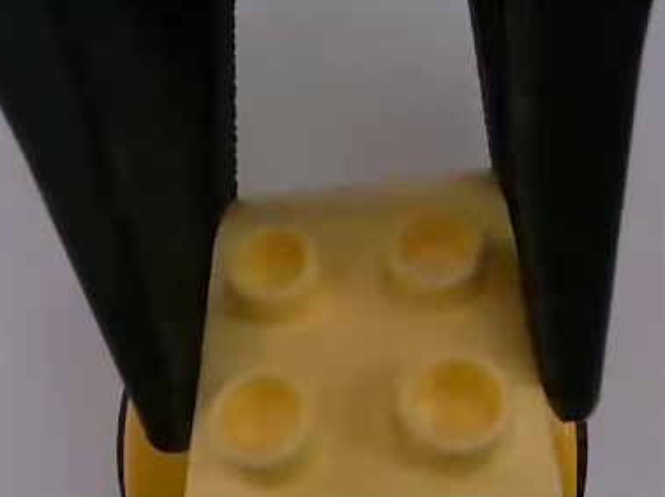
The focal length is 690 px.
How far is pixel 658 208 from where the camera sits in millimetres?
141

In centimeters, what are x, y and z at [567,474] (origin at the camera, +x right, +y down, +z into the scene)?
(2.7, 2.6, 7.6)

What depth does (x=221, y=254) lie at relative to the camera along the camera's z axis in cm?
7.6

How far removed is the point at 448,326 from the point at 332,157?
93mm

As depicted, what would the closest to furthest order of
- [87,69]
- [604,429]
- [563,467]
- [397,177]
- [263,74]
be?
1. [87,69]
2. [563,467]
3. [604,429]
4. [397,177]
5. [263,74]

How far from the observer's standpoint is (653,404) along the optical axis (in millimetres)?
115

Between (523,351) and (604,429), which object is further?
(604,429)

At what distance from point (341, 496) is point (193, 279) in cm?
2.6

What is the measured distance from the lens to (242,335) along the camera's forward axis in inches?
2.78

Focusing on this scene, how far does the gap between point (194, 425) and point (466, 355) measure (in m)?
0.03

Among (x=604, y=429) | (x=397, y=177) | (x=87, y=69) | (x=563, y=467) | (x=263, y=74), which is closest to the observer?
(x=87, y=69)

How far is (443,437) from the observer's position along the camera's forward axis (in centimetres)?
5.9

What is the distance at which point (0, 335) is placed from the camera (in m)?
0.13

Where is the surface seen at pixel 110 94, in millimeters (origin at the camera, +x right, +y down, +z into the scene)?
(-18, -12, 56)

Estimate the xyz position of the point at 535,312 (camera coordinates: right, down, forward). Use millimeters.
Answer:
(18, 6, 62)

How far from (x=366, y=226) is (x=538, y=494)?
0.03m

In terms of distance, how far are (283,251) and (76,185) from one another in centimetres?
2.4

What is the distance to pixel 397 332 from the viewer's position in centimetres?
6.7

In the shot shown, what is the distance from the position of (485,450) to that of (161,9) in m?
0.06

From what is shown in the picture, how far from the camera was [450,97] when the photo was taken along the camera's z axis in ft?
0.54

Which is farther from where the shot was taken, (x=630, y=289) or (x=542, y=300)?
(x=630, y=289)

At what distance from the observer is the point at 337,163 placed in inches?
6.08
